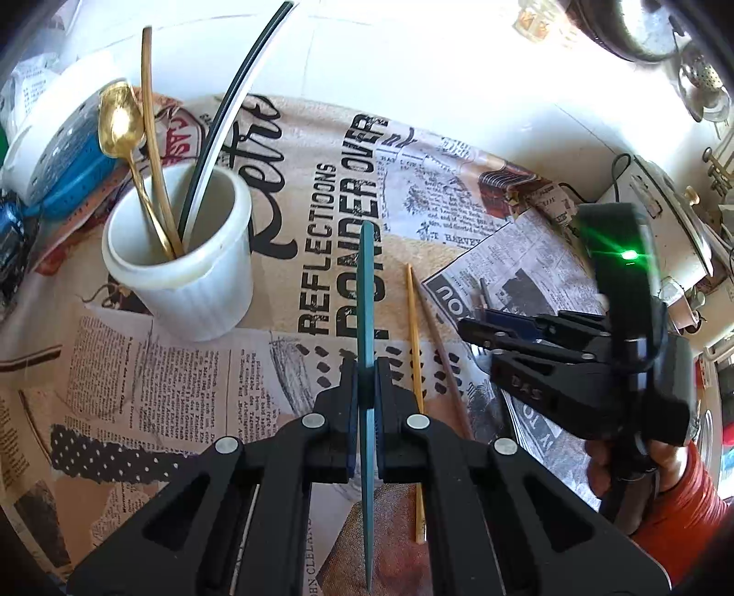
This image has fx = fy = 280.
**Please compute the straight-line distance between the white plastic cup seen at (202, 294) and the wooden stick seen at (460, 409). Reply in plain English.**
It comes to 0.195 metres.

